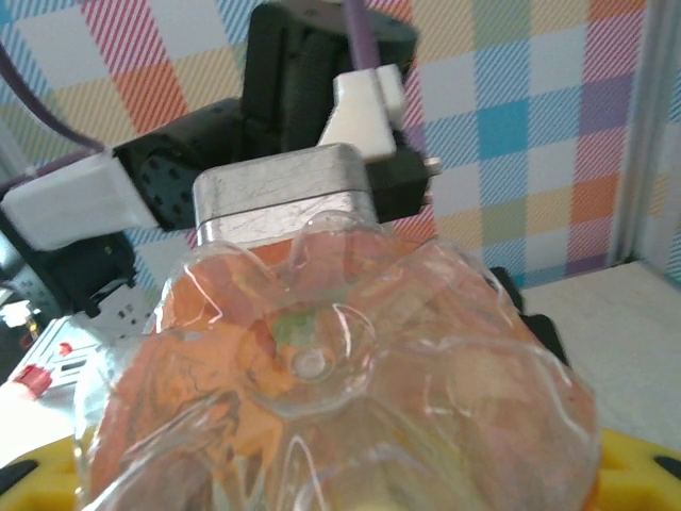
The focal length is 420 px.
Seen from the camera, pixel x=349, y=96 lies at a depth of 15.8 centimetres.
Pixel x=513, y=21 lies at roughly 60.5 centimetres from the camera.
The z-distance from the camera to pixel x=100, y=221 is 29.7 centimetres.
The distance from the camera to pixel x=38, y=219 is 32.4 centimetres.
